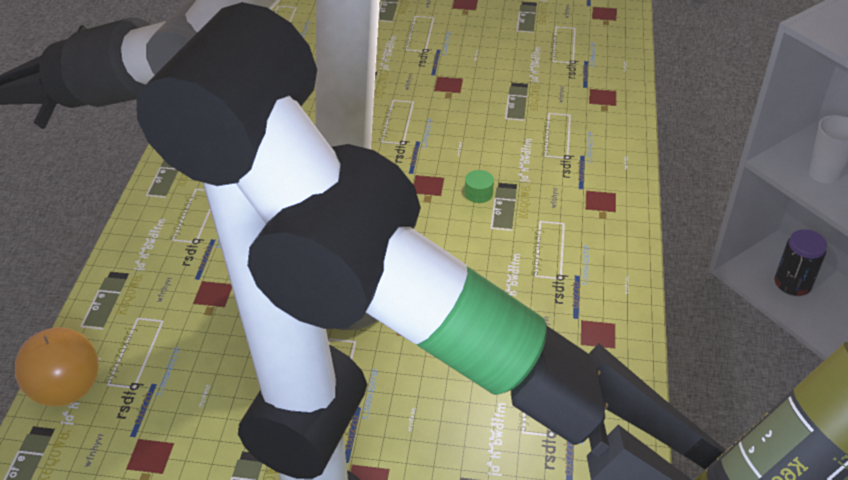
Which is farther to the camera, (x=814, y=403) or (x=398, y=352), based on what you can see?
(x=398, y=352)

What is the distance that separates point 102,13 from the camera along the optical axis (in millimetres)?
2888

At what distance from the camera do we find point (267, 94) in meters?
0.522

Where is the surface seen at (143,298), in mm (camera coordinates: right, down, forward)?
(-296, 62, 1058)

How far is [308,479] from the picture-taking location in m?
0.732

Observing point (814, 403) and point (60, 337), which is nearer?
point (814, 403)

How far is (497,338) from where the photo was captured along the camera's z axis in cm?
54.8

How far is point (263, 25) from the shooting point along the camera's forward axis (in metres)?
0.538

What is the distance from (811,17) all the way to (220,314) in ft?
3.986

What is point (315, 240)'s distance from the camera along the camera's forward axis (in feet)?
1.640

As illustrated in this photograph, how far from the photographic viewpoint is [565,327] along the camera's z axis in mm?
1029

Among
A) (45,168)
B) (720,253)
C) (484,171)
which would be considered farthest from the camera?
(45,168)

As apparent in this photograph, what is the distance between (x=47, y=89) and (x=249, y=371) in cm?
32.8

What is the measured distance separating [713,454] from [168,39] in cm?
53.4

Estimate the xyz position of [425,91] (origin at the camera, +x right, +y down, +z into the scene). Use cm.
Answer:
(0.2, -19.5, 131.7)

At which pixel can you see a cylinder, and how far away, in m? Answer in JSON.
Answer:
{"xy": [479, 186], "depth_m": 1.150}

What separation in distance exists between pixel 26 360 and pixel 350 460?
12.24 inches

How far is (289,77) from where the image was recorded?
53.9 cm
